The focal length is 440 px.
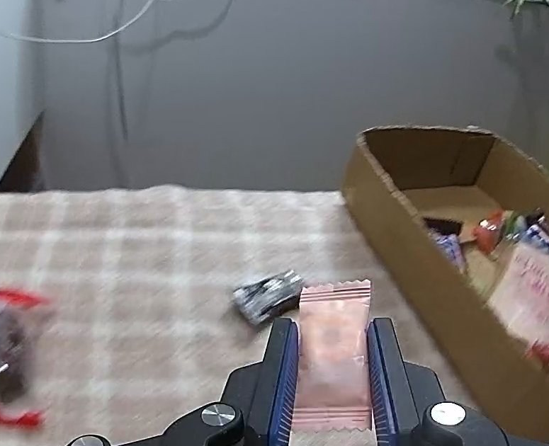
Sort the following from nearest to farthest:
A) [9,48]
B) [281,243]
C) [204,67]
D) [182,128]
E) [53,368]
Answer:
[53,368], [281,243], [9,48], [204,67], [182,128]

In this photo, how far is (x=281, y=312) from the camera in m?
0.26

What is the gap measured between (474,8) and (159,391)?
73.4 cm

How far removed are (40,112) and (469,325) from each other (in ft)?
2.30

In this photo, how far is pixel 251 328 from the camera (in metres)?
0.25

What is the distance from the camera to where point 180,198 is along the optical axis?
1.062 ft

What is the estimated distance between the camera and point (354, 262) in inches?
11.80

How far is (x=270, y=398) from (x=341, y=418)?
0.03 m

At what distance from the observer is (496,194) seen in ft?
1.23

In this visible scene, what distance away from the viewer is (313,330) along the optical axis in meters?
0.12

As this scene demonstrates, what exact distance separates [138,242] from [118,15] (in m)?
0.46

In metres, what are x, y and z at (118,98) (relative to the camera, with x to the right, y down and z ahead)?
(-0.260, -0.201, 0.666)

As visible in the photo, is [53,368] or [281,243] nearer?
[53,368]

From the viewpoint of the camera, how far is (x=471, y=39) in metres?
0.67

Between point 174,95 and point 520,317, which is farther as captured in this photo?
point 174,95

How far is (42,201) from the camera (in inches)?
11.64

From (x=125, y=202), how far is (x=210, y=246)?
7.7 cm

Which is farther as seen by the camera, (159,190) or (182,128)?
(182,128)

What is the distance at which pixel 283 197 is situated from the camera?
34.8 centimetres

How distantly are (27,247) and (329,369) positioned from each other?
0.24 meters

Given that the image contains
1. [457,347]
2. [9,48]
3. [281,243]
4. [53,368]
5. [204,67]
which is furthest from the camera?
[204,67]

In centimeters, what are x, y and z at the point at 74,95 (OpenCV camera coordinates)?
(-33.8, -20.7, 64.8)

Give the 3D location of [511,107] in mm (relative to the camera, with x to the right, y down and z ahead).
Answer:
(473, -238, 767)
